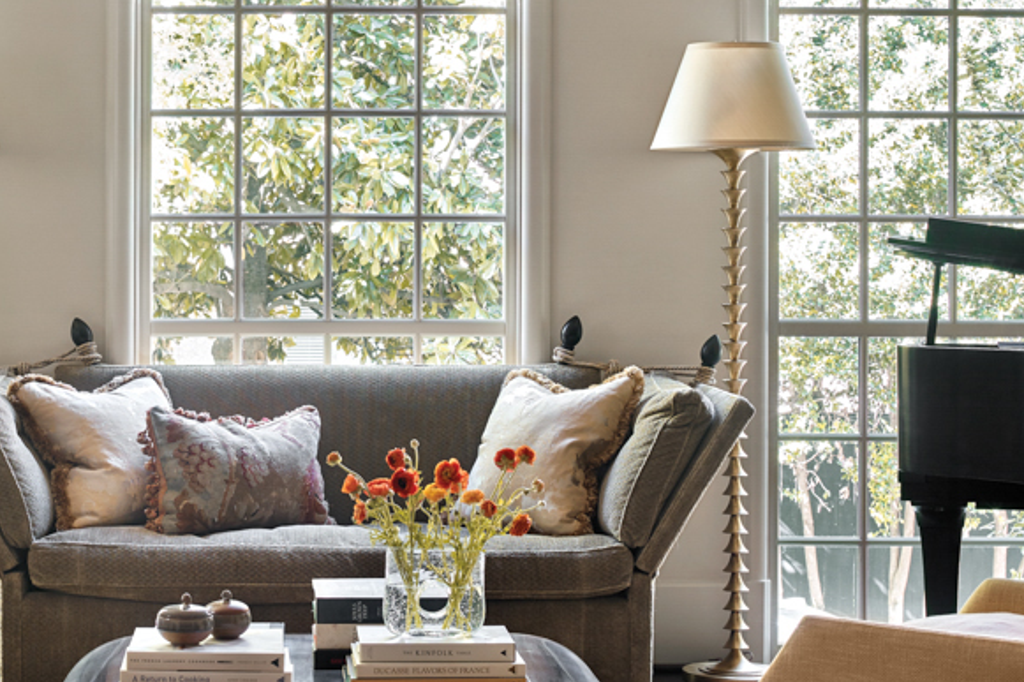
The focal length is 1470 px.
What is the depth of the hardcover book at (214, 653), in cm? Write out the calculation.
Opposite edges: (126, 649), (286, 650)
Real size ≈ 29.8 cm
Size in the image = √((286 - 126)² + (650 - 649)²) = 160 px
Distance from the camera = focal length · real size / size in the image = 1470 · 29.8 / 160 = 273.8 cm
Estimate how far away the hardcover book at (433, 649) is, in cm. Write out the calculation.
Opposite edges: (352, 644), (514, 645)
Real size ≈ 30.4 cm
Size in the image = √((514 - 352)² + (645 - 644)²) = 162 px
Distance from the camera = focal length · real size / size in the image = 1470 · 30.4 / 162 = 275.9 cm
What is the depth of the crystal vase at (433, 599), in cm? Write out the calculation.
Opposite edges: (383, 595), (484, 594)
Real size ≈ 19.9 cm
Size in the image = √((484 - 383)² + (595 - 594)²) = 101 px
Distance from the camera = focal length · real size / size in the image = 1470 · 19.9 / 101 = 289.6 cm
